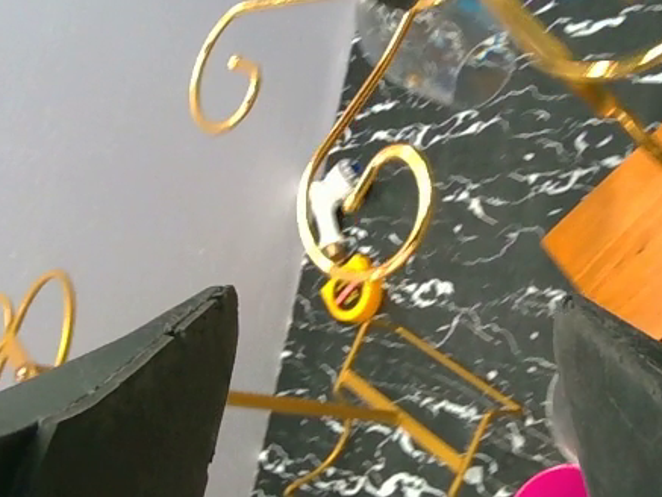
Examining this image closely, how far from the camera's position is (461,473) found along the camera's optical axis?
52.1 centimetres

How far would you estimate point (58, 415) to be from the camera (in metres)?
0.08

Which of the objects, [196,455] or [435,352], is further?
[435,352]

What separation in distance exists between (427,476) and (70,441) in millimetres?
511

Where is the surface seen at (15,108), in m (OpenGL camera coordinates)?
(-0.244, 0.110, -0.535)

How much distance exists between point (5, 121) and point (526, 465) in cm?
48.1

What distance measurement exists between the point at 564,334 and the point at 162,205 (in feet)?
1.73

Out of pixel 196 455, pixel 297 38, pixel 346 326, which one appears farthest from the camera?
pixel 297 38

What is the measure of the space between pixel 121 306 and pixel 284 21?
34.1 centimetres

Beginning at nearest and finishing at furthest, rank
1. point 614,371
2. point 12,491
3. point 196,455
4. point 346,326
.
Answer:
point 12,491
point 614,371
point 196,455
point 346,326

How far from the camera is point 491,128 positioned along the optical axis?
590 millimetres

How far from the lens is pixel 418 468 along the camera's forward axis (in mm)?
558

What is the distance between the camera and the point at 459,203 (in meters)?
0.60

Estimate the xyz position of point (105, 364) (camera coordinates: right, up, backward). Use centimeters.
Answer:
(-3.3, -1.7, -10.2)

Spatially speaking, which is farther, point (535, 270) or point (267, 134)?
point (267, 134)

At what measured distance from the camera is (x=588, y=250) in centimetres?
47.7

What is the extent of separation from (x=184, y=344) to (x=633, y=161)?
17.22 inches

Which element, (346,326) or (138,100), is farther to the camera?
(346,326)

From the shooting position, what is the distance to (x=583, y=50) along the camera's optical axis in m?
0.54

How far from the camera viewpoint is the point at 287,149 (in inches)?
28.26

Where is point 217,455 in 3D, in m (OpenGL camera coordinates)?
(-0.110, -0.203, -0.669)

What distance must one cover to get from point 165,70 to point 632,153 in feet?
1.37

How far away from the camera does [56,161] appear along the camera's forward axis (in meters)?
0.56
